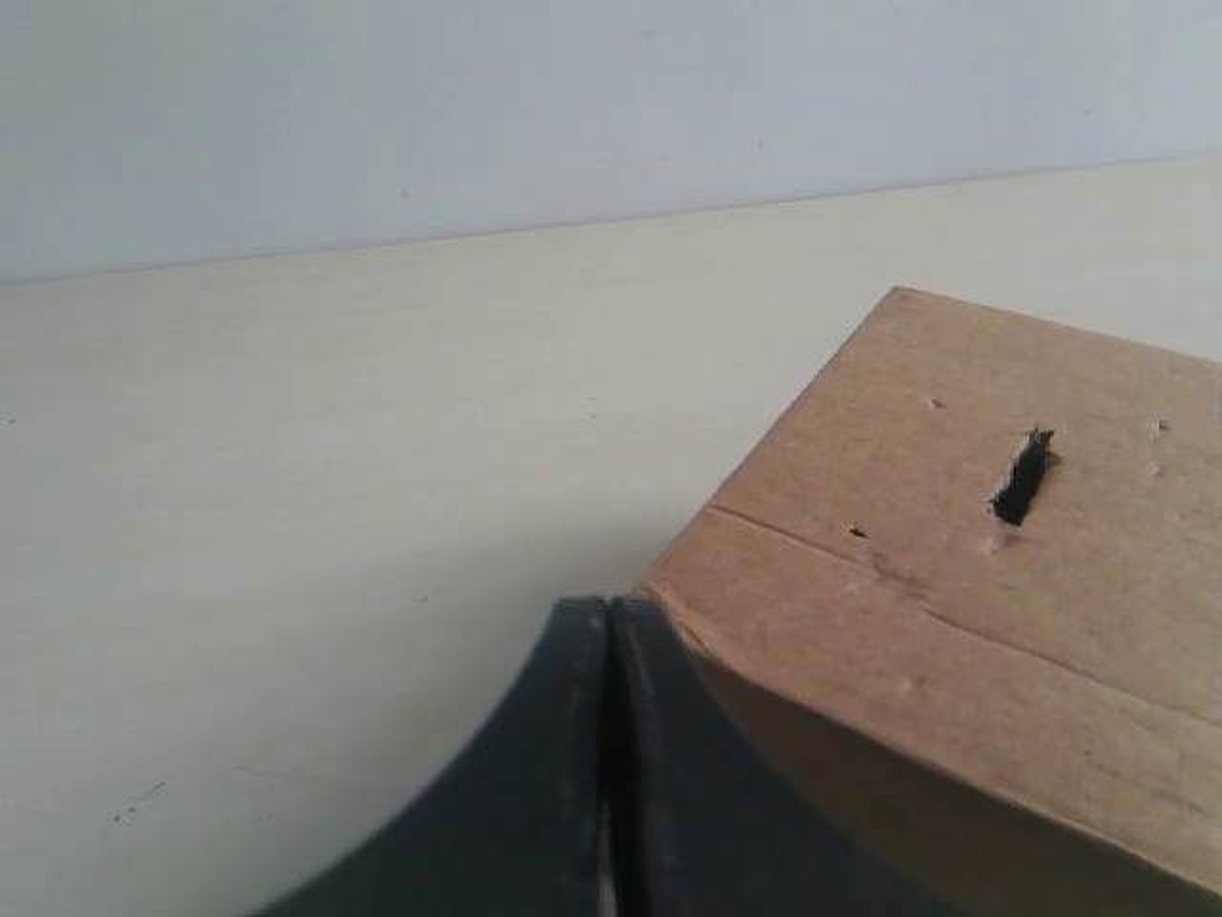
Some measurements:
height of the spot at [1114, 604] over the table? 11.5 centimetres
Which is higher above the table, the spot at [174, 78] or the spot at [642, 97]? the spot at [174, 78]
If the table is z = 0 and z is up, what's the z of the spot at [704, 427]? 0.0 centimetres
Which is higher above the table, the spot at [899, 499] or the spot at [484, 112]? the spot at [899, 499]
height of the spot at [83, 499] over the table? 0.0 centimetres
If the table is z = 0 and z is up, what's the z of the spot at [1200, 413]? 11.1 centimetres
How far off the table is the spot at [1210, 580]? 11.4 centimetres
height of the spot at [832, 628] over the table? 11.7 centimetres
